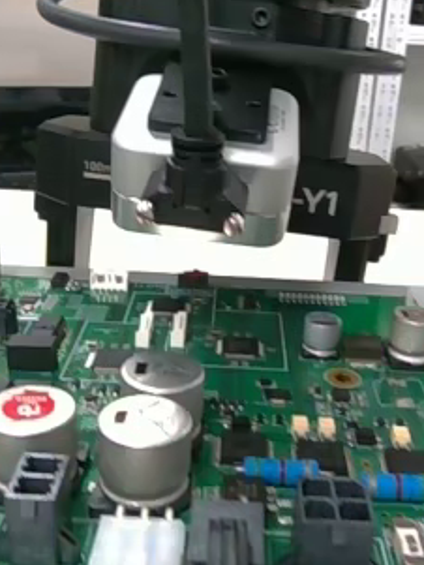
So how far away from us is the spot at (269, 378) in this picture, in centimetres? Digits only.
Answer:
18.8
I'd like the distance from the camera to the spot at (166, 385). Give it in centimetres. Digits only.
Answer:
15.0
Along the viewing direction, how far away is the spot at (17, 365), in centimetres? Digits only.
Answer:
18.8
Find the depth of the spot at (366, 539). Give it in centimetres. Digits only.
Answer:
11.4
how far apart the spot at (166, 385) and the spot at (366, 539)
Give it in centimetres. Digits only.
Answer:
5.3
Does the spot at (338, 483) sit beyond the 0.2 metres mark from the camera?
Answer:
no
